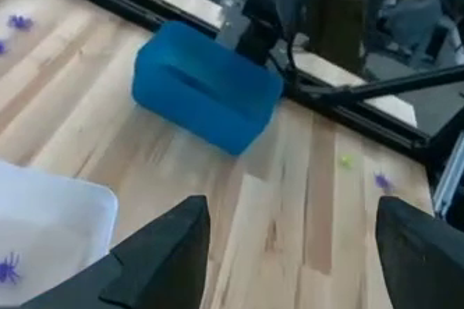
The teal bin at (190, 91) stays put; if you carried the purple spider at (0, 269) there, would you move it right or left across the image? Format: JSON Answer: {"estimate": "right"}
Looking at the gripper camera image, is the teal bin at (190, 91) narrower than 100 millimeters? Format: JSON Answer: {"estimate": false}
If the teal bin at (190, 91) is your reference, is the purple spider at (0, 269) up or down in this image? Format: JSON Answer: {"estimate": "down"}
The teal bin at (190, 91) doesn't move, so does the purple spider at (0, 269) have to travel farther from the camera or closer to the camera to get to it? Format: JSON Answer: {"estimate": "farther"}
